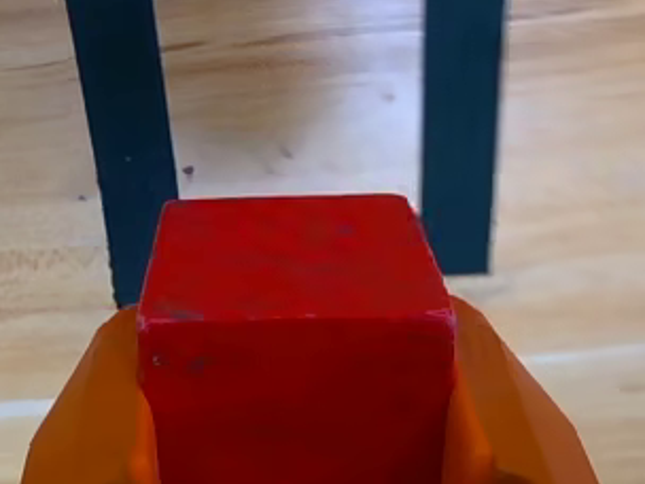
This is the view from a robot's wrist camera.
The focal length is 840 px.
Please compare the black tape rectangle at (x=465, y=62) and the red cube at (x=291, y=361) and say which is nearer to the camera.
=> the red cube
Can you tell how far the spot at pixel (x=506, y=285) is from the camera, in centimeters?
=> 23.5 cm
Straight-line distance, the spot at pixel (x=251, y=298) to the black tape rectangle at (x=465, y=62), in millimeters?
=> 115 mm
